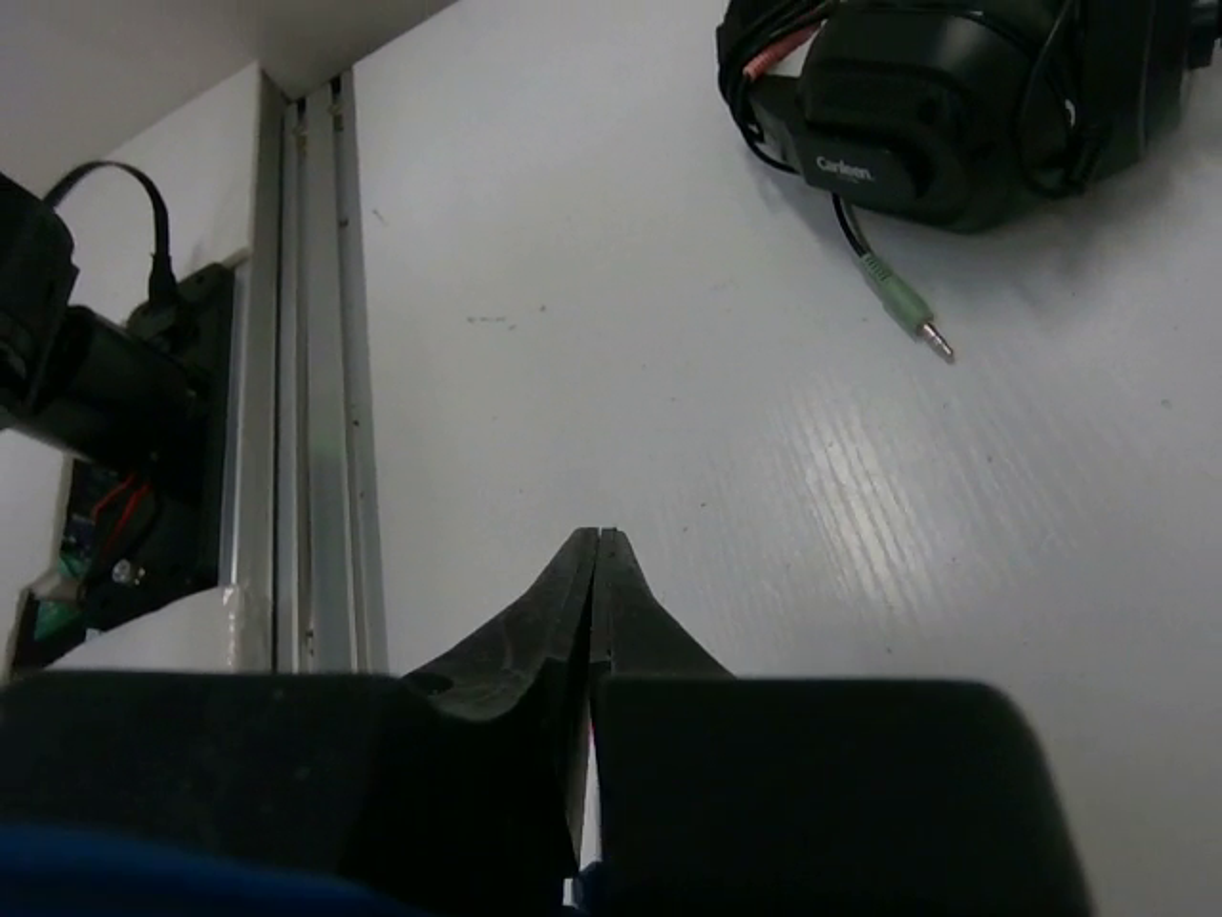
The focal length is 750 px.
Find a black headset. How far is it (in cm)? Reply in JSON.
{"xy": [940, 113], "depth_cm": 20.4}
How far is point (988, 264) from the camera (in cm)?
24.6
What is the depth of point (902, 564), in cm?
21.6
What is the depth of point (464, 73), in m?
0.42
